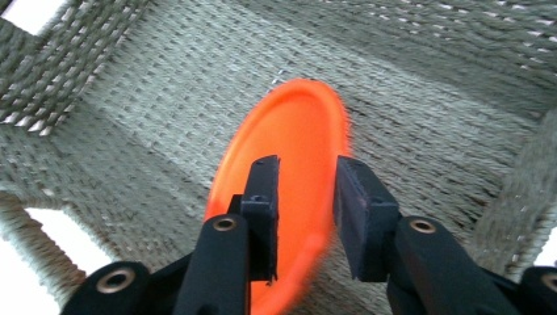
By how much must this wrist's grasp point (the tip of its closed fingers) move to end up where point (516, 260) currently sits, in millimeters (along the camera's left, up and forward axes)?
(-103, -42, 20)

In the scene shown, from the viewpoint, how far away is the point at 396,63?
0.23 metres

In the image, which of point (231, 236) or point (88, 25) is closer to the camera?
point (231, 236)

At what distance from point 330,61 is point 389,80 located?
53 mm

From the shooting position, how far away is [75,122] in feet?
0.99

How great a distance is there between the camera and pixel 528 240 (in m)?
0.13

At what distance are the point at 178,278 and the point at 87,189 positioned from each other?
0.23 m

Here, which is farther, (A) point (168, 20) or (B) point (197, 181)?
(A) point (168, 20)

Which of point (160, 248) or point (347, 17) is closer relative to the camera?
point (160, 248)

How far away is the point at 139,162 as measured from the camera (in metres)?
0.27

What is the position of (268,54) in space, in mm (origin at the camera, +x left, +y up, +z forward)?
(9, 95, 265)

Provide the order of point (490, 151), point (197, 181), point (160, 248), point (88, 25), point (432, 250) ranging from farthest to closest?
point (88, 25), point (197, 181), point (160, 248), point (490, 151), point (432, 250)

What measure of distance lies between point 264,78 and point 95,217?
17.4cm

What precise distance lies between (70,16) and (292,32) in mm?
205

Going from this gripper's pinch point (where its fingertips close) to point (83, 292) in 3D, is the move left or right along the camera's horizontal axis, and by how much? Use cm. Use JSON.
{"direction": "left", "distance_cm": 4.5}

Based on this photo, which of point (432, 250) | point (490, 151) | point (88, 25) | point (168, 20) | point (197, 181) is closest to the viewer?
point (432, 250)

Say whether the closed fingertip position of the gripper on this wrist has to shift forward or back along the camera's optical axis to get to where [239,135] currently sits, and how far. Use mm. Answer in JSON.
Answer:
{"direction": "forward", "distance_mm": 108}

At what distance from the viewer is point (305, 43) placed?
25.7 centimetres

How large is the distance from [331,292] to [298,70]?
0.593 feet

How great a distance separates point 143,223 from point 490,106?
0.29 metres

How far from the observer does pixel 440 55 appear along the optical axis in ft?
0.73

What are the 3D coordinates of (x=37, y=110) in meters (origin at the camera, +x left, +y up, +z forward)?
(0.238, 0.046, 0.280)

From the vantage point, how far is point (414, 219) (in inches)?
2.80

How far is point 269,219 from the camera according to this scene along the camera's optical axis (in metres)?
0.07

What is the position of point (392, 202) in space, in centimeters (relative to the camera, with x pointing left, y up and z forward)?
(-2.9, -1.2, 7.3)

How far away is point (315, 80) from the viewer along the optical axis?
0.25 metres

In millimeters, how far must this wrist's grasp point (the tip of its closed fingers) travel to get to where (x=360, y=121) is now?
132
